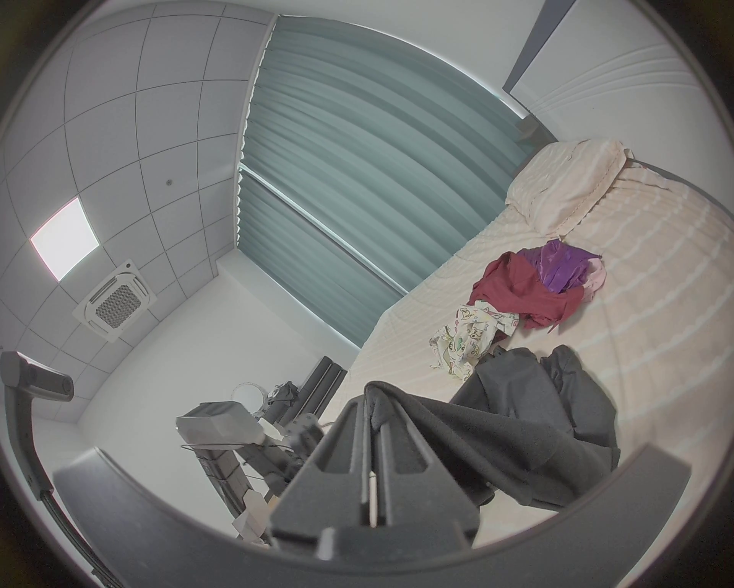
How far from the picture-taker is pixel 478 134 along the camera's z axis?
1007 mm

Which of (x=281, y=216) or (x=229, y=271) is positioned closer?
(x=281, y=216)

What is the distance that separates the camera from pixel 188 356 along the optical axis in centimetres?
228.1

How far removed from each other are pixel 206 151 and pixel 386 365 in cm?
265.2

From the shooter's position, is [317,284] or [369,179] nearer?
[369,179]

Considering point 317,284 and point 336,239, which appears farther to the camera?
point 317,284

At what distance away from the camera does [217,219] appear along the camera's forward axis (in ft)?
7.526

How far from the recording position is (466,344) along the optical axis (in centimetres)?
46.5

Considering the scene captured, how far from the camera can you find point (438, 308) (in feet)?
3.238

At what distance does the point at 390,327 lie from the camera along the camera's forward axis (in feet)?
4.882

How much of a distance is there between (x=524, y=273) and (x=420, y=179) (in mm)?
1261

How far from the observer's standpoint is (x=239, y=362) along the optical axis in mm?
2597

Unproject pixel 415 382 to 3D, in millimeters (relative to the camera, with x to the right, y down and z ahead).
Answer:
(187, 331, 699)

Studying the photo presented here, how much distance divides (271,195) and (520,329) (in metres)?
2.587

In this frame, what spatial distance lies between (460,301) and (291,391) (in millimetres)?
2481

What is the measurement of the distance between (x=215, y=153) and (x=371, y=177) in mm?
1810

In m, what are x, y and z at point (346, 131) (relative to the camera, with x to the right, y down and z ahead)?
(-0.164, -1.334, 1.338)

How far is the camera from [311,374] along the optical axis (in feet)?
8.994

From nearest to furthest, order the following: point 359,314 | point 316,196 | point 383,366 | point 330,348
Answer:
point 383,366, point 316,196, point 359,314, point 330,348

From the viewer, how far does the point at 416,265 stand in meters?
1.882

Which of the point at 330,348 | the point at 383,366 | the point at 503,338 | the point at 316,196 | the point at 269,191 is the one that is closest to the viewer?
the point at 503,338

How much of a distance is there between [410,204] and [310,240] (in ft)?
4.155

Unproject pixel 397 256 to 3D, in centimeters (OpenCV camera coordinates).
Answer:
(30.6, -37.0, 191.0)
